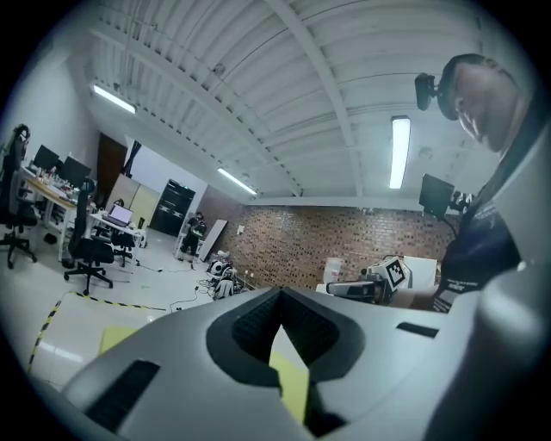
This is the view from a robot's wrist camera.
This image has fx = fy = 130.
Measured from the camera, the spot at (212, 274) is 10.7ft away.
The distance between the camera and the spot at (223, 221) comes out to 16.8ft.
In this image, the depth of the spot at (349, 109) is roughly 3.9ft.
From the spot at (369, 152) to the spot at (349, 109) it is 2.6ft.
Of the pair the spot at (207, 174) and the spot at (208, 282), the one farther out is the spot at (207, 174).
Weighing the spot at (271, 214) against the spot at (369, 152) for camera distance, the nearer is the spot at (369, 152).
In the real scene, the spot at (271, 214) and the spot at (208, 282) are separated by 8.0ft, point to point.
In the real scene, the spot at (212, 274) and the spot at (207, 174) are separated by 9.5ft, point to point.
